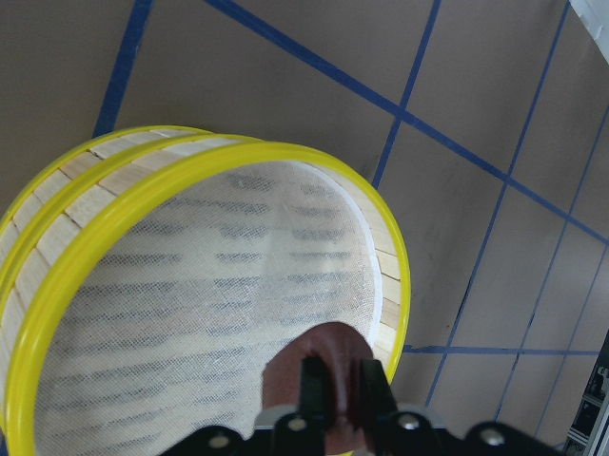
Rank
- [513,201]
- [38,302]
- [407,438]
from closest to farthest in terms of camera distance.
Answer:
[407,438]
[38,302]
[513,201]

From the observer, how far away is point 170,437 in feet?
0.788

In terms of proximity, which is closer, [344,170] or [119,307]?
[119,307]

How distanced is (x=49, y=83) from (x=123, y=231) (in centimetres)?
12.8

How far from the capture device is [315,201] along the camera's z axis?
261 millimetres

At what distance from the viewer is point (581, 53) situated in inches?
24.01

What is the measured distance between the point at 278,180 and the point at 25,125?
0.141m

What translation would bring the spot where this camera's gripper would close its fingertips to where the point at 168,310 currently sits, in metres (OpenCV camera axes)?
(-0.082, -0.017, 0.060)

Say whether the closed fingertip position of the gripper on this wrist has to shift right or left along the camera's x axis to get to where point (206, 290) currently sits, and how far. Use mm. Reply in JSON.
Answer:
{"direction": "left", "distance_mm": 65}

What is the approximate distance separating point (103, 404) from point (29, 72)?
0.176 metres

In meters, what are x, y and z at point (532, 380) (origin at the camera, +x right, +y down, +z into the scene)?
(0.410, 0.282, 0.806)

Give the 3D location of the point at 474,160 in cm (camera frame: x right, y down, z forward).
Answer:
(19.3, -7.8, 51.2)

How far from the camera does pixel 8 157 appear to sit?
23.7 cm

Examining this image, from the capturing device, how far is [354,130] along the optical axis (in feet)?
1.268

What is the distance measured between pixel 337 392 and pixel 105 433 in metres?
0.141

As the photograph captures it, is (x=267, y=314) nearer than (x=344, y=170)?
No

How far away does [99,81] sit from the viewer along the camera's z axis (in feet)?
0.836

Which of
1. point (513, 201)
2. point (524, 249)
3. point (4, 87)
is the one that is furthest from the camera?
point (524, 249)

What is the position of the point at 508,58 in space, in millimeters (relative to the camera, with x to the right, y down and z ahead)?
(229, -194, 503)

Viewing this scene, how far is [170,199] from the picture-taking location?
0.673 ft

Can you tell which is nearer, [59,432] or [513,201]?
[59,432]

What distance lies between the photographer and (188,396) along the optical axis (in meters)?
0.241

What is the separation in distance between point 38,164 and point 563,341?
3.049ft

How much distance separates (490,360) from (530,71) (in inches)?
16.53

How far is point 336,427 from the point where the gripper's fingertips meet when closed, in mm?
26

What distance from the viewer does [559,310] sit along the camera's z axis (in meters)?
0.799

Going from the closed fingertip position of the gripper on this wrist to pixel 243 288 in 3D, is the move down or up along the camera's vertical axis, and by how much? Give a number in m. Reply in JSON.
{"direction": "up", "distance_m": 0.024}
